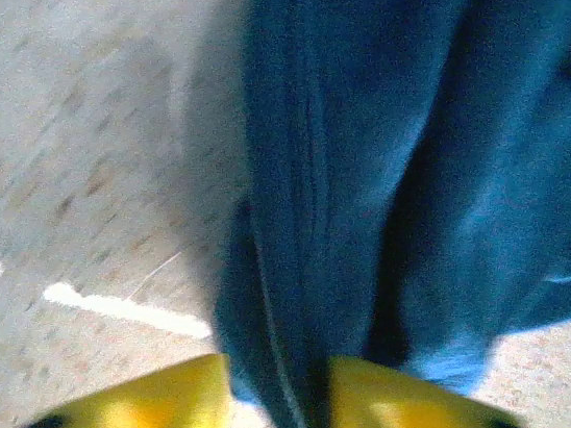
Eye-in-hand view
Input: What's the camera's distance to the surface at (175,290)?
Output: Approximately 12.5cm
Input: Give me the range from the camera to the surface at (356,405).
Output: Approximately 6.7cm
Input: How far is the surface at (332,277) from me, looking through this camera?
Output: Approximately 12.0cm
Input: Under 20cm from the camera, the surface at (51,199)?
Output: Yes
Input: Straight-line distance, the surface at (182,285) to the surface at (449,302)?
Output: Approximately 8.5cm
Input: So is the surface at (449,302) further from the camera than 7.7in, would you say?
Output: No
